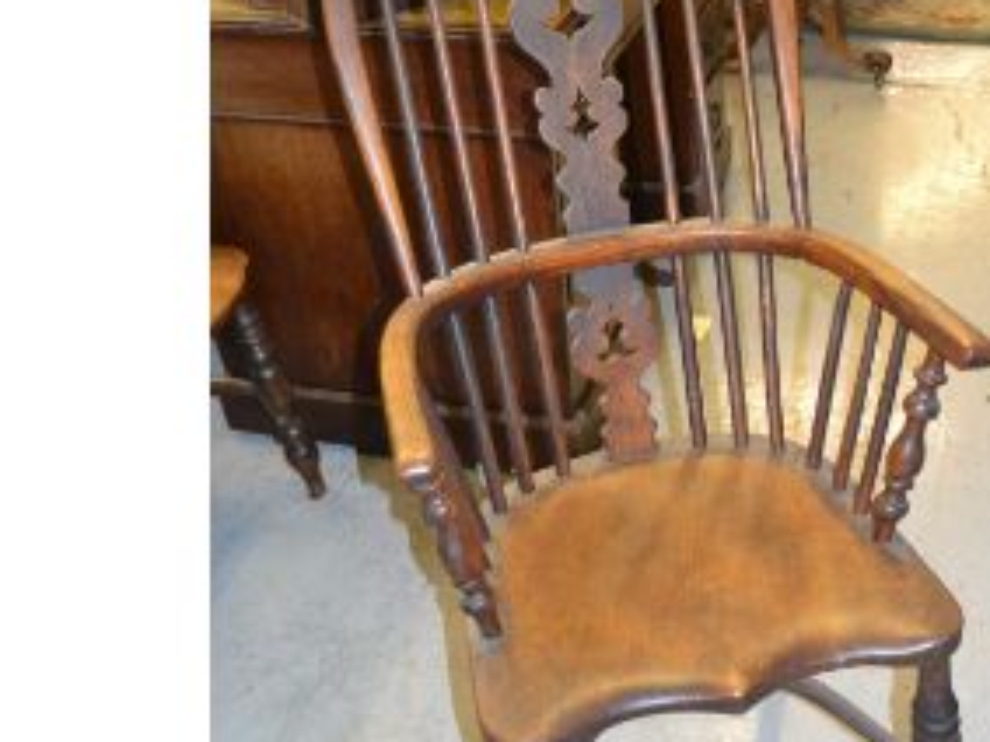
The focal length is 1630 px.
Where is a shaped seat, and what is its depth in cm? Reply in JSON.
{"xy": [687, 596], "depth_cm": 161.6}
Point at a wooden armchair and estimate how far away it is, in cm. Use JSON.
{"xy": [575, 316], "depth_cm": 178.4}
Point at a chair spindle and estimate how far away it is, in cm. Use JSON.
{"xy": [508, 173], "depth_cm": 170.4}
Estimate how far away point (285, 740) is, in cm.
212.2
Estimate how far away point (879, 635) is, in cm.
155.3
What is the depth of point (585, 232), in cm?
177.0
